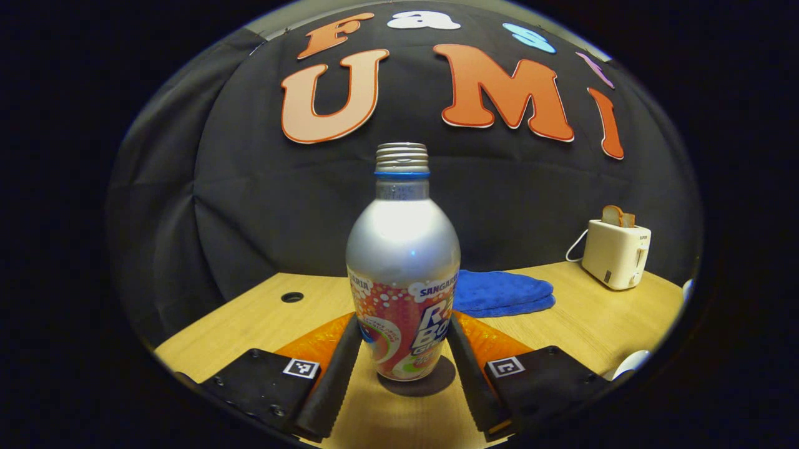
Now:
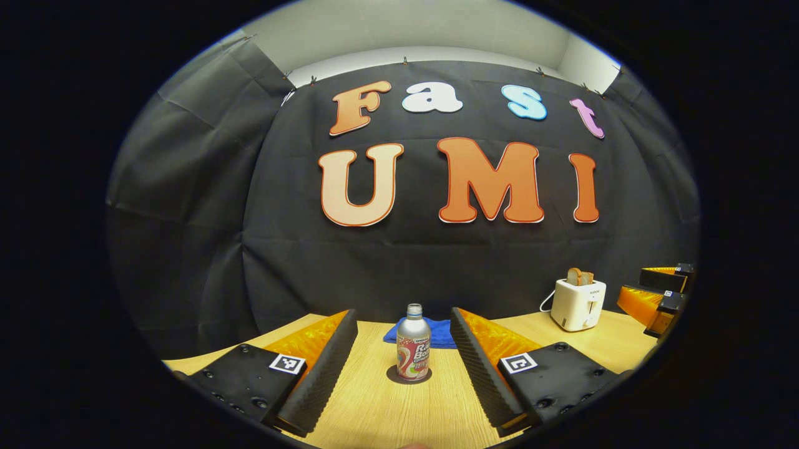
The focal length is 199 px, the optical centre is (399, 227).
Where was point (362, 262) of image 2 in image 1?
[334, 189]
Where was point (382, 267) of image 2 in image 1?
[362, 194]
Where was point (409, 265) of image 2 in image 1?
hidden
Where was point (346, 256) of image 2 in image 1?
[312, 184]
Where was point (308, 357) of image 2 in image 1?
on the gripper
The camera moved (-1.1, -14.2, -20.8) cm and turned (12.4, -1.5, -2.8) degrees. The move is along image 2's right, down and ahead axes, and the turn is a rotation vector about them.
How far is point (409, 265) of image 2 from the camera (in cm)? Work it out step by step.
In image 1: hidden, so can't triangulate
Depth by eye: about 64.0 cm
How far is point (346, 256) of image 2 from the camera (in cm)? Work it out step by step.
In image 1: (312, 184)
Lens distortion: too large to triangulate
Depth by eye: about 65.7 cm
